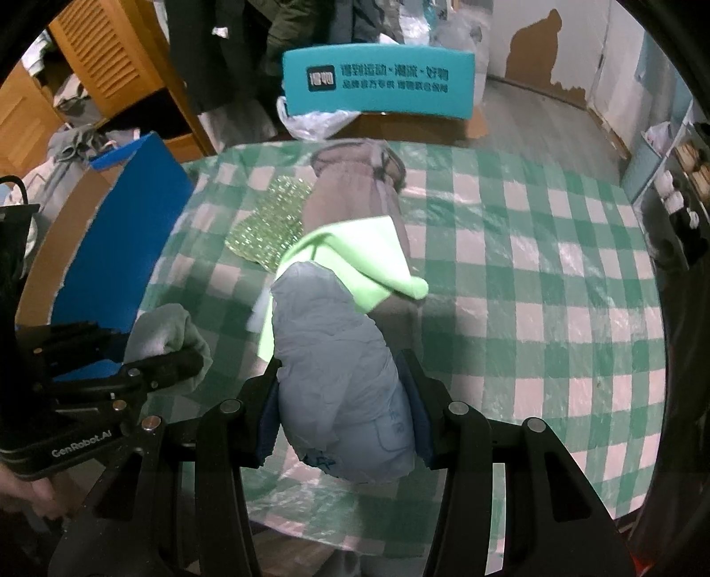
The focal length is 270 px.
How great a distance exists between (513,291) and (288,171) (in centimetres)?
27.9

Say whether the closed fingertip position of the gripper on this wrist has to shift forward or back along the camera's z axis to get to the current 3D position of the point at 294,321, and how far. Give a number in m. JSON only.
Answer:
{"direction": "back", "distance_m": 0.030}

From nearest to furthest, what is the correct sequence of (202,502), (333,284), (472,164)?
1. (202,502)
2. (333,284)
3. (472,164)

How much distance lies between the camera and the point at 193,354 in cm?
14.5

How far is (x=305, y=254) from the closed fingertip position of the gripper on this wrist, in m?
0.098

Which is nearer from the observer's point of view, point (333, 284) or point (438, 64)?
point (333, 284)

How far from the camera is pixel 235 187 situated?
11.87 inches

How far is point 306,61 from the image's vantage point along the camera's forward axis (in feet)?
1.187

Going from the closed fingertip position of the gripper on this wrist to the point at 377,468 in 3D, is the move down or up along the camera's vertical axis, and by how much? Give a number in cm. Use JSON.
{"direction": "down", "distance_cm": 2.5}

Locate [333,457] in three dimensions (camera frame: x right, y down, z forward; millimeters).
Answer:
(-4, 58, 80)

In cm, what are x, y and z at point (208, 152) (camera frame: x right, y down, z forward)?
(-46.8, -46.7, 78.3)

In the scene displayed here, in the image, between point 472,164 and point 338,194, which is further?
point 472,164

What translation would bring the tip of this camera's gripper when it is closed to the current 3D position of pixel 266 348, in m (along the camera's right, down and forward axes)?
(-0.063, 0.013, 0.080)

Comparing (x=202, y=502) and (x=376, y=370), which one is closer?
(x=202, y=502)

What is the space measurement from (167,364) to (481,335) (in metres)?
0.233

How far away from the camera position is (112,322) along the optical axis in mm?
221

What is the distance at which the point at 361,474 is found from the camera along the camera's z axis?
80mm

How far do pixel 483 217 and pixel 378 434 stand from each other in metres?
0.246

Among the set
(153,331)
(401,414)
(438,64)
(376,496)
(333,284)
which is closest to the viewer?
(401,414)

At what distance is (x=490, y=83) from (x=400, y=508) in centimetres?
170.1

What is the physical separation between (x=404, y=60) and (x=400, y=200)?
30.6cm

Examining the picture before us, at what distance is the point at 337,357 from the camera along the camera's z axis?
8.6cm

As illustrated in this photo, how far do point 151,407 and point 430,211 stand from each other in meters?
0.345

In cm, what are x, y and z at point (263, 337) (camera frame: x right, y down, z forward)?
(-6.5, 4.0, 21.2)

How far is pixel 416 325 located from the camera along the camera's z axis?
20.2cm

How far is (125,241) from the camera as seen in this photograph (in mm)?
231

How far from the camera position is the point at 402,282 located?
17.9cm
